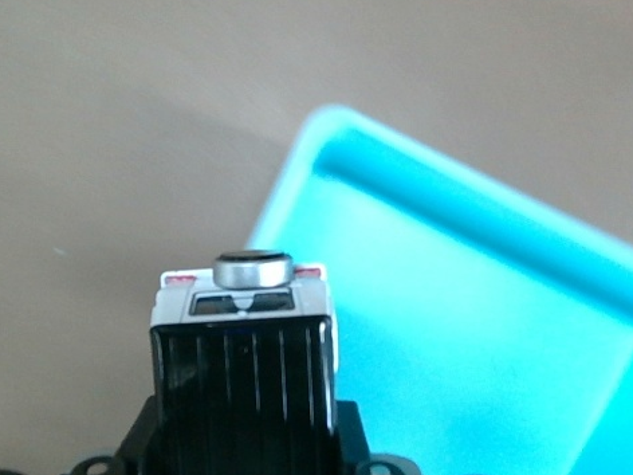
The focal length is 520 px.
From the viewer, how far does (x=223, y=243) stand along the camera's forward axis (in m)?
0.312

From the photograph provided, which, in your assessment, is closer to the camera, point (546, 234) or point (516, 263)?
point (546, 234)

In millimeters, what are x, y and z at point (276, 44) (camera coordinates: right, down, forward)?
(-24, -115, 308)

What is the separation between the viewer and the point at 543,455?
327 millimetres

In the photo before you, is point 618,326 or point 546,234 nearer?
point 546,234

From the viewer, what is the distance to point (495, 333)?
12.66 inches

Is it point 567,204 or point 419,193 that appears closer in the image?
point 419,193

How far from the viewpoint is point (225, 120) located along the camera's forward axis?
1.014 ft

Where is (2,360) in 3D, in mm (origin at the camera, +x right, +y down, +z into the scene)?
(-195, 76, 310)

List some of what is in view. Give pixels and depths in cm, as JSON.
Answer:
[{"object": "white jeep toy", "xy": [244, 373], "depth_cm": 12.0}]

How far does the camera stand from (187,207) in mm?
311

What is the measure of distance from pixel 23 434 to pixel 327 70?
293 millimetres

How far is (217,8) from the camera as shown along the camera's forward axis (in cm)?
30.6

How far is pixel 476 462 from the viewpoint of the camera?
1.068 ft

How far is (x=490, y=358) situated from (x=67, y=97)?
302mm

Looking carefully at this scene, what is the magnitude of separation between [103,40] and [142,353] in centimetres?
19.1

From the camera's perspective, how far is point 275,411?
0.395 ft

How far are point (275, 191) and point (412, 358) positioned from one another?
13.2 centimetres
